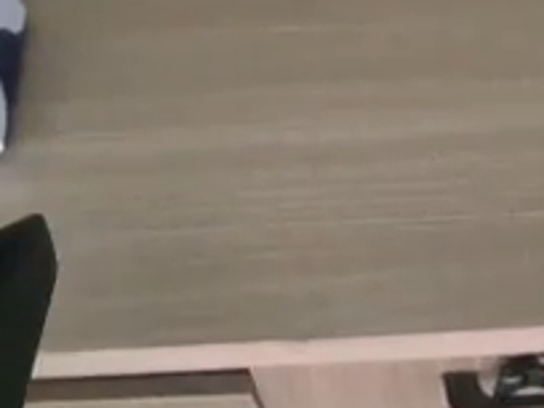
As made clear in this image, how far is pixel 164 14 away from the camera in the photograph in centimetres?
55.2

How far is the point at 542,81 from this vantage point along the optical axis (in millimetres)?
488

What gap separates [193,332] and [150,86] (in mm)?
164

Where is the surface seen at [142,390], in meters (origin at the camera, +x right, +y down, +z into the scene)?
(-0.073, 0.106, 0.488)

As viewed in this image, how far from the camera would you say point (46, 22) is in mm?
558

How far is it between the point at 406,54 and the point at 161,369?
22.9 cm

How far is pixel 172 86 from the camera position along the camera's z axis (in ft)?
1.70

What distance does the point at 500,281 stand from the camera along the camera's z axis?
421mm

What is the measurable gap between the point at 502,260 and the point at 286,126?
14.3cm

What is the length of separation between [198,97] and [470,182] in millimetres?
164

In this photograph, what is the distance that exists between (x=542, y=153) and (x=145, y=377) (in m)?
0.25

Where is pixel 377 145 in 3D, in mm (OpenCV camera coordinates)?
(58, -32, 476)

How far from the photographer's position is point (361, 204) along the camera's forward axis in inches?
17.95

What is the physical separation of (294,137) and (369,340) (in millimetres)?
129

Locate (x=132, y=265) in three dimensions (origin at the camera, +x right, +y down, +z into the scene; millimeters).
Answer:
(-71, 32, 451)

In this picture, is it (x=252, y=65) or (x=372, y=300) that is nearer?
(x=372, y=300)

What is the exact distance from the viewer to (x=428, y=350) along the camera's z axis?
0.42 m

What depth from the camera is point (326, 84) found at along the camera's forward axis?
50.5 cm

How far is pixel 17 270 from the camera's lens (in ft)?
0.35
